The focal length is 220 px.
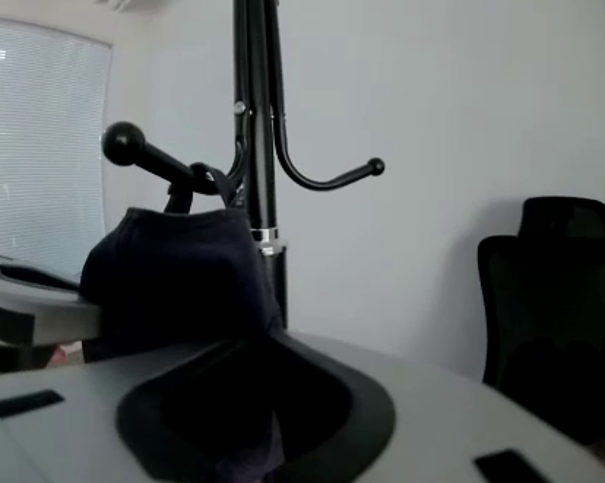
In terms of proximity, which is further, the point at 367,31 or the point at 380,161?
the point at 367,31

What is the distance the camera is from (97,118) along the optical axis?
39.66 inches

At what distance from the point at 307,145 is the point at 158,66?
1.39 meters

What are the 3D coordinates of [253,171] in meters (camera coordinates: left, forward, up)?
(0.042, 0.183, 0.061)

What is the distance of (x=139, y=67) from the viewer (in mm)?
1152

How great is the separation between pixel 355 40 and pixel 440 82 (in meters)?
0.35

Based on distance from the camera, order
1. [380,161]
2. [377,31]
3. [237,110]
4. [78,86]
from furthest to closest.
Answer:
[78,86]
[377,31]
[380,161]
[237,110]

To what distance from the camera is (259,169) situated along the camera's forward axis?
0.601ft

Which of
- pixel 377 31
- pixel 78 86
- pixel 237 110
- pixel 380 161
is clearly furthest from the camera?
pixel 78 86

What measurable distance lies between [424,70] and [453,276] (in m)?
0.70

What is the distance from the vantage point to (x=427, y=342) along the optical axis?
30.82 inches

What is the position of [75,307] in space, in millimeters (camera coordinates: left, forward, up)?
(115, 76, -38)

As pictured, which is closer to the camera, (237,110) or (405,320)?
(237,110)

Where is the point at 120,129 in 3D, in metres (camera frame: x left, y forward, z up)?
(0.079, 0.069, 0.050)

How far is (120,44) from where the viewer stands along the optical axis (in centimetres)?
97.0

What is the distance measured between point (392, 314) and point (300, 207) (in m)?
0.54

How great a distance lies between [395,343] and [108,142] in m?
0.99

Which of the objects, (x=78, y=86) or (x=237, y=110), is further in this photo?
(x=78, y=86)

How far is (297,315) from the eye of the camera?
0.96m

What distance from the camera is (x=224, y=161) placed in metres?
1.00

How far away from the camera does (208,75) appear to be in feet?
3.11

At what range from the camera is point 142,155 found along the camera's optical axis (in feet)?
0.27

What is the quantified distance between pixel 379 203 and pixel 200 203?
87.5 centimetres
